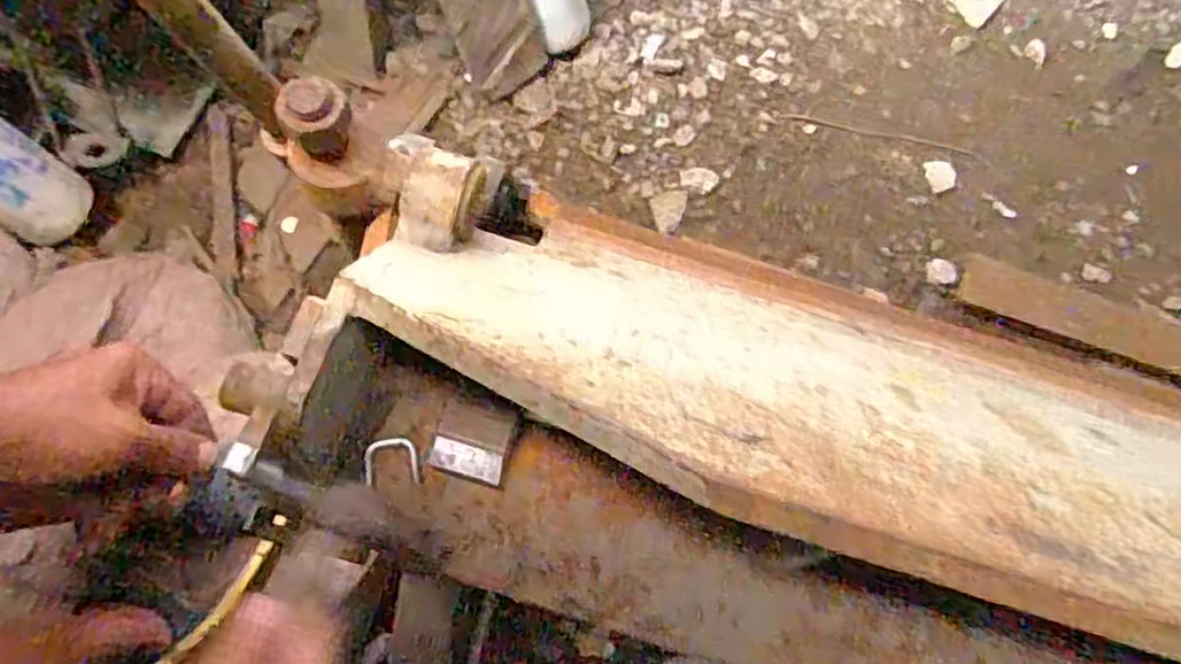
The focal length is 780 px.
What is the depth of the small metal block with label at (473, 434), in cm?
49.2
